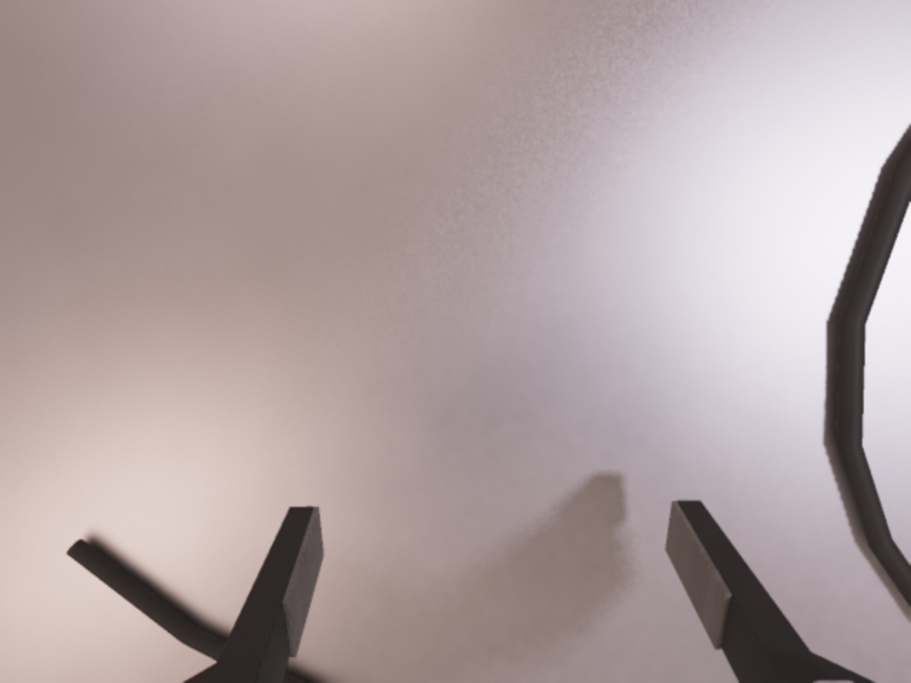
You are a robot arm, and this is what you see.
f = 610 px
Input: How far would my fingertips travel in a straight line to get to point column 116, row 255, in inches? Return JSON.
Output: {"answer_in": 5.3}
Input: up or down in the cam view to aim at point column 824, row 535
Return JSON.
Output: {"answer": "down"}
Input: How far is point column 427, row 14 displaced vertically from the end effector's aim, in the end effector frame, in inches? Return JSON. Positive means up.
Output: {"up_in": 4.4}
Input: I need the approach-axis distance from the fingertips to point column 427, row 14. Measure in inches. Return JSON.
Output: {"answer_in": 2.5}
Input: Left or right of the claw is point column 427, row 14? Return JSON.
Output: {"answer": "left"}
